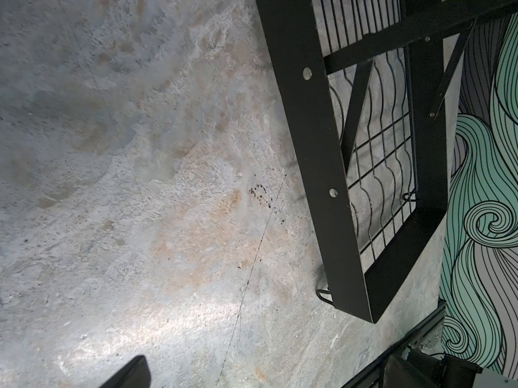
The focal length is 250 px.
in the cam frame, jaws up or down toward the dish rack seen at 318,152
Up.
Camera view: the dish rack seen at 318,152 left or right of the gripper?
Right.
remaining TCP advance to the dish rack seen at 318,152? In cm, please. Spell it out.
Sixteen centimetres.
